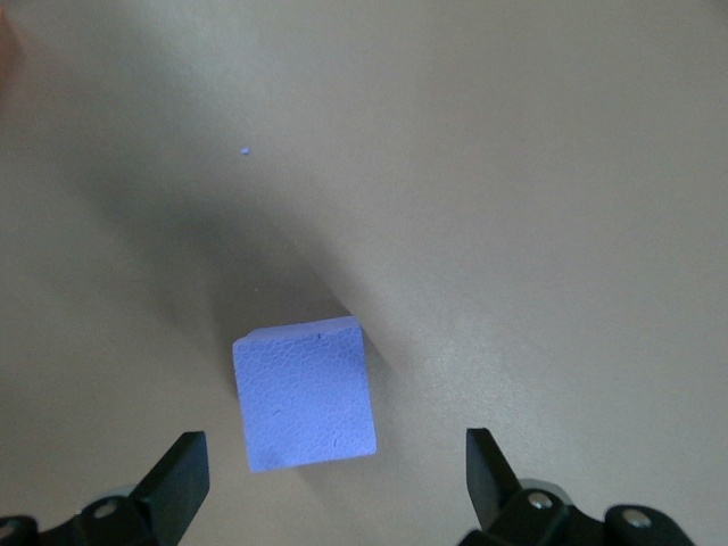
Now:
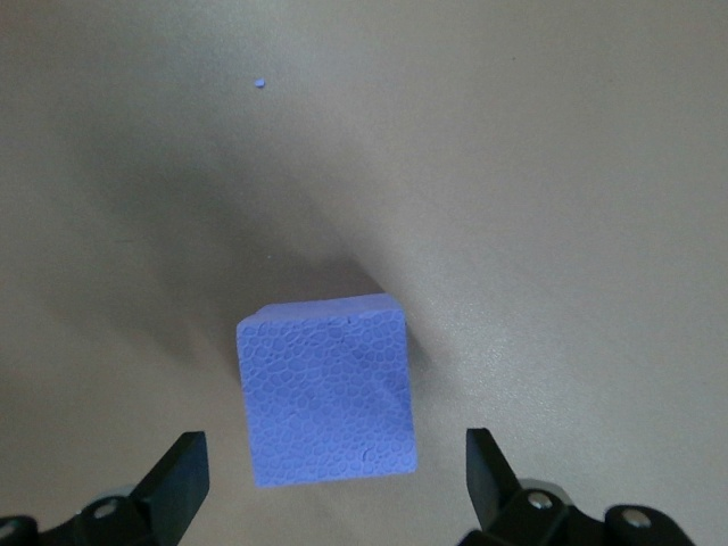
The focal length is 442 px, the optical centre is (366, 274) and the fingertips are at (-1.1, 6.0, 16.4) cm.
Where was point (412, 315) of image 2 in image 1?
[374, 332]
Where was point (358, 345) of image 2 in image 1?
[327, 355]
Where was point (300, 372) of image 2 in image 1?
[283, 379]
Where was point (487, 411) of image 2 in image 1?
[440, 410]
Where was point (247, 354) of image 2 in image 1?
[241, 366]
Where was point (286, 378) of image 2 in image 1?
[272, 383]
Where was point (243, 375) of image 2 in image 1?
[239, 383]
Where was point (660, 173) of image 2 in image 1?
[569, 212]
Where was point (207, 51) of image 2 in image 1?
[202, 127]
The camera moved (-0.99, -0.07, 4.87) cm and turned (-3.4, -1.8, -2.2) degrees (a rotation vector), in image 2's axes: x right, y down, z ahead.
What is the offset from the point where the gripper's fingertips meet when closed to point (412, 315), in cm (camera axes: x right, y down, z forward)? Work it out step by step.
In image 1: (374, 332)
Lens distortion: small
Corrected for the turn = (374, 332) rotated by (3.4, 1.8, 2.2) degrees = (386, 306)
Shift in x = 386 − 412 = -26 px
Pixels from centre = 386 − 366 = 20 px
Depth = (focal length × move right − pixels from centre × move ahead) ÷ shift = (442 × (-0.99) − 20 × 4.87) ÷ (-26) = (-437.58 − 97.4) ÷ (-26) = -534.98 ÷ (-26) = 20.6 cm
Right of the camera = (x − centre x) × depth ÷ focal length = (412 − 366) × 20.6 ÷ 442 = 2.1 cm
Down from the camera = (y − centre y) × depth ÷ focal length = (315 − 274) × 20.6 ÷ 442 = 1.9 cm
From the fingertips = (right, down, depth) − fingertips = (2.1, 1.9, 20.6) − (-1.1, 6.0, 16.4) = (3.2, -4.1, 4.2) cm
Between the fingers? no
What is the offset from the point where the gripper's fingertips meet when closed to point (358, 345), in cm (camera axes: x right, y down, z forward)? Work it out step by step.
In image 1: (327, 355)
Lens distortion: small
Corrected for the turn = (327, 355) rotated by (3.4, 1.8, 2.2) degrees = (339, 327)
Shift in x = 339 − 358 = -19 px
Pixels from centre = 339 − 366 = -27 px
Depth = (focal length × move right − pixels from centre × move ahead) ÷ shift = (442 × (-0.99) − (-27) × 4.87) ÷ (-19) = (-437.58 − (-131.49)) ÷ (-19) = -306.09 ÷ (-19) = 16.1 cm
Right of the camera = (x − centre x) × depth ÷ focal length = (358 − 366) × 16.1 ÷ 442 = -0.3 cm
Down from the camera = (y − centre y) × depth ÷ focal length = (345 − 274) × 16.1 ÷ 442 = 2.6 cm
From the fingertips = (right, down, depth) − fingertips = (-0.3, 2.6, 16.1) − (-1.1, 6.0, 16.4) = (0.8, -3.4, -0.3) cm
Between the fingers? no
